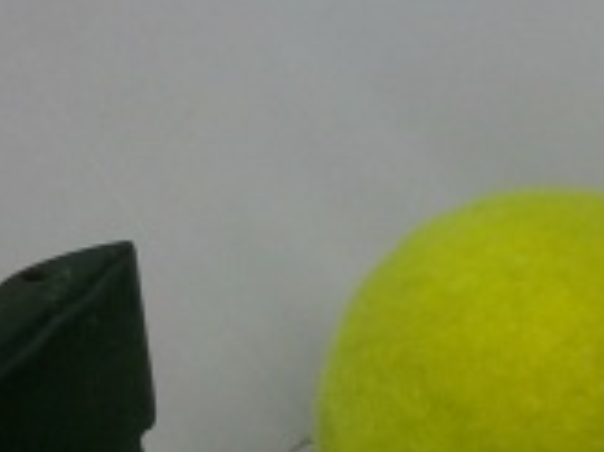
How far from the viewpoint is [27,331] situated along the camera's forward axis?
7.5 centimetres

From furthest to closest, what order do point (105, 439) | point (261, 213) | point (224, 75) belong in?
point (224, 75) > point (261, 213) > point (105, 439)

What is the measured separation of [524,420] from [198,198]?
0.376 feet

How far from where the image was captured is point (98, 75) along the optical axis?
20.8 cm

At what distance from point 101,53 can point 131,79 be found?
0.012 m

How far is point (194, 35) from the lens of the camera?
209 millimetres

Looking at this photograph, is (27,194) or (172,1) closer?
(27,194)

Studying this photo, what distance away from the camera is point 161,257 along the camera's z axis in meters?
0.180

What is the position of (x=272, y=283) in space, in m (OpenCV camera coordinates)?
(-0.005, 0.012, 0.171)

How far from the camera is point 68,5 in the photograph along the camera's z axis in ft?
0.727

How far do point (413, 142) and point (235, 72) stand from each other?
48 mm

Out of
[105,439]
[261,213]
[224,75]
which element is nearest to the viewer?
[105,439]

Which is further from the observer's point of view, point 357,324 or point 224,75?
point 224,75

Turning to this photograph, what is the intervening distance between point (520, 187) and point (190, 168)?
0.074 meters

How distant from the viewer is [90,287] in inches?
3.30

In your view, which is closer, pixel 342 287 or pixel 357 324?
pixel 357 324

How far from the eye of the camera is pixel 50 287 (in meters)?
0.084

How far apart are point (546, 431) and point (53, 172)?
0.143m

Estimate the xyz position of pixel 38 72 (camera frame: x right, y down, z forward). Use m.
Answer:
(-0.062, -0.038, 0.212)

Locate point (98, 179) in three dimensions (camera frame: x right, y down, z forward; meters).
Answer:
(-0.044, -0.010, 0.192)

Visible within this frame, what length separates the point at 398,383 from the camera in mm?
93

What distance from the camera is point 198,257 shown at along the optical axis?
178 millimetres
